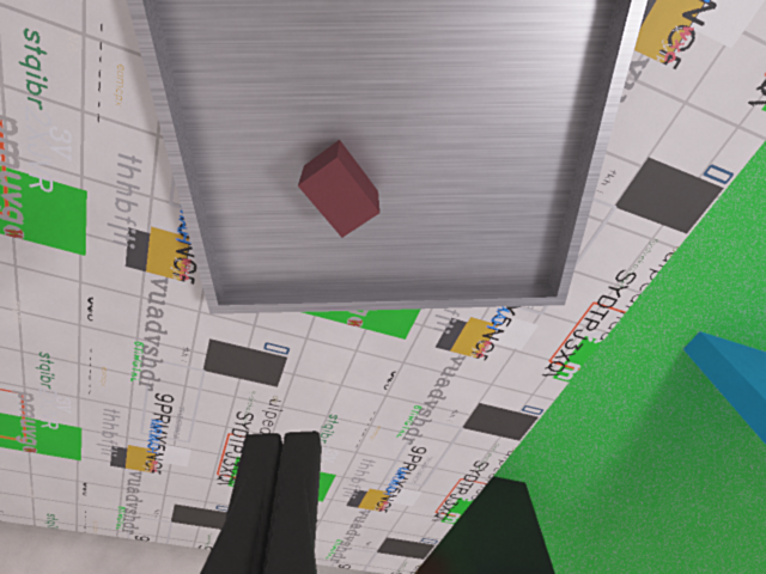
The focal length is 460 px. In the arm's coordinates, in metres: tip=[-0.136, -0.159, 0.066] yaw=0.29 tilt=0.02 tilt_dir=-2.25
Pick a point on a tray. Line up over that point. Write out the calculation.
Tray: pixel (419, 120)
Going straight down, the gripper lands at: (323, 204)
Gap right in the image ≈ 0.057 m
Gap up in the image ≈ 0.037 m
Image right, in the arm's axes = (cos(yaw), sin(yaw)) = (cos(0.29), sin(0.29)) = (0.958, 0.286)
Image up, in the arm's axes = (-sin(yaw), cos(yaw)) = (-0.286, 0.958)
Move = gap right × image right + gap up × image up = 0.057 × (0.958, 0.286) + 0.037 × (-0.286, 0.958) = (0.044, 0.052) m
Target = tip + move = (-0.136, -0.159) + (0.044, 0.052) = (-0.092, -0.107) m
Length of the move = √(0.044² + 0.052²) = 0.068 m
Lined up before the move (within 0.02 m)? 0.068 ≥ 0.02, so no
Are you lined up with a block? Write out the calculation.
Block: pixel (340, 189)
Going straight down, the gripper lands at: (323, 204)
Gap right in the image ≈ 0.010 m
Gap up in the image ≈ 0.009 m
Image right, in the arm's axes = (cos(yaw), sin(yaw)) = (cos(0.29), sin(0.29)) = (0.958, 0.286)
Image up, in the arm's axes = (-sin(yaw), cos(yaw)) = (-0.286, 0.958)
Move = gap right × image right + gap up × image up = 0.010 × (0.958, 0.286) + 0.009 × (-0.286, 0.958) = (0.007, 0.011) m
Target = tip + move = (-0.136, -0.159) + (0.007, 0.011) = (-0.129, -0.148) m
Length of the move = √(0.007² + 0.011²) = 0.013 m
Lined up (within 0.02 m)? 0.013 < 0.02, so yes
